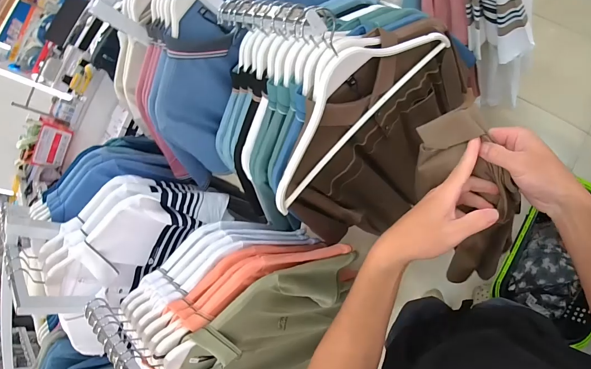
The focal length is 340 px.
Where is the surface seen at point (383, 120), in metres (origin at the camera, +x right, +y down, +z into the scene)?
(0.160, -0.124, 0.621)

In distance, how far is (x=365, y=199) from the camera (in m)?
0.754

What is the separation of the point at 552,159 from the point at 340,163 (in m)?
0.376

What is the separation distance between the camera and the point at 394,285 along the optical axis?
35.9cm

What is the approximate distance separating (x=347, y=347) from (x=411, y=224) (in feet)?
0.516

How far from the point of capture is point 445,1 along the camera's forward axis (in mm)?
690

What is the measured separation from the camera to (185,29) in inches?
20.63

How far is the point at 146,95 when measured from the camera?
60.8 centimetres

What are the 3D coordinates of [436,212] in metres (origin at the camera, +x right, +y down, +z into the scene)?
(0.146, 0.028, 0.335)

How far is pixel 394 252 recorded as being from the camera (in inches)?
13.40

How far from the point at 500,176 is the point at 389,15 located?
36.6 centimetres

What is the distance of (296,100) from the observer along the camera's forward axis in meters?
0.512

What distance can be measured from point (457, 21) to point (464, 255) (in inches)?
23.01

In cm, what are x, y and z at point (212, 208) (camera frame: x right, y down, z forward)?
(-18.3, 4.5, 72.9)

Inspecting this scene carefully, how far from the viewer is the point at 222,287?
0.566 metres

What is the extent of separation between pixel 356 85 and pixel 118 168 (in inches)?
21.52

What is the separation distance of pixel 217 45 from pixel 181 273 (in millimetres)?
415

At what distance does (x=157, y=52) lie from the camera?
22.33 inches
